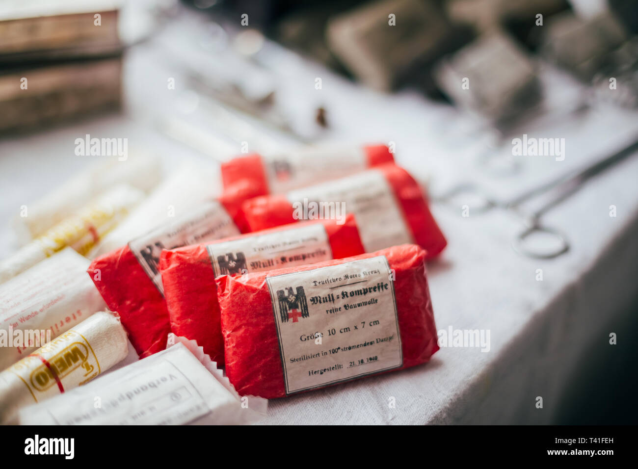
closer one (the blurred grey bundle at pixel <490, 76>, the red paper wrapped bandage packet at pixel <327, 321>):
the red paper wrapped bandage packet
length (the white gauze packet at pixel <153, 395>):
11 centimetres
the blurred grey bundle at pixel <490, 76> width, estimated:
8 centimetres
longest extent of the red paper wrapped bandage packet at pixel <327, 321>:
10 centimetres
